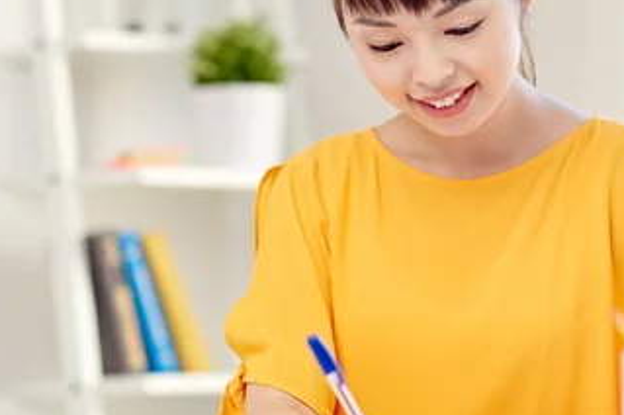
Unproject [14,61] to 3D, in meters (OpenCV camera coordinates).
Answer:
(-0.54, -0.27, 3.08)

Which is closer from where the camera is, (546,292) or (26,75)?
(546,292)

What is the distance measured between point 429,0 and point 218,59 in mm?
1629

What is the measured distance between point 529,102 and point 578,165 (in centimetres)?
9

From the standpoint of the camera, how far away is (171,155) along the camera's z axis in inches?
120

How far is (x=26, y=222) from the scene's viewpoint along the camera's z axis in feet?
10.2

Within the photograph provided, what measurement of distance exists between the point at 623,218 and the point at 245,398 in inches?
16.0

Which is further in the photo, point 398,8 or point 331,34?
point 331,34

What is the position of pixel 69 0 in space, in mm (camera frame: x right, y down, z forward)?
(-459, -392, 3194)

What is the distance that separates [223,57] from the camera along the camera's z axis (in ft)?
10.0

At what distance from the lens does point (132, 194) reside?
10.6 feet

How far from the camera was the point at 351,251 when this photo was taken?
1667 mm

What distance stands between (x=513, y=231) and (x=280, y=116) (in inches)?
59.6

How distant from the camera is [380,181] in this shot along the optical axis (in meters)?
1.71

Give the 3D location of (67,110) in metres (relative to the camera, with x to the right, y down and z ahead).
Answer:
(-0.43, -0.17, 3.00)

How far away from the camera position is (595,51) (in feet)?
9.77

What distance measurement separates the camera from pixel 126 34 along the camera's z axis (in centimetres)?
306

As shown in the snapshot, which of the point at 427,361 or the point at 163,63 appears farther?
the point at 163,63

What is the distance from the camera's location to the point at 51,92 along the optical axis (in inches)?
117

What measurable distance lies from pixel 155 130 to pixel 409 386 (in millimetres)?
1707

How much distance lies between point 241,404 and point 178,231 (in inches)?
67.8
